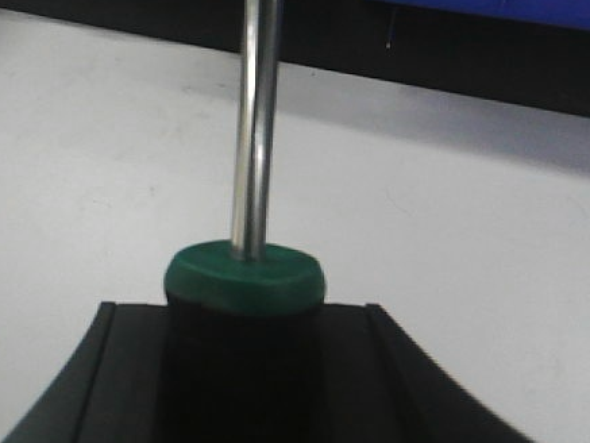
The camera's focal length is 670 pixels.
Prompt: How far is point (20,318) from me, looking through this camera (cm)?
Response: 49.5 cm

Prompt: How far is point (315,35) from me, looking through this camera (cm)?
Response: 62.1 cm

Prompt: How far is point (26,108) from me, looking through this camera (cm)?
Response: 62.0 cm

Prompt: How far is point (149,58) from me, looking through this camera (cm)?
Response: 64.9 cm

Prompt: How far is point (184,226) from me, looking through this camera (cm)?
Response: 53.6 cm

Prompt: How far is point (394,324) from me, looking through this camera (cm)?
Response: 10.7 cm

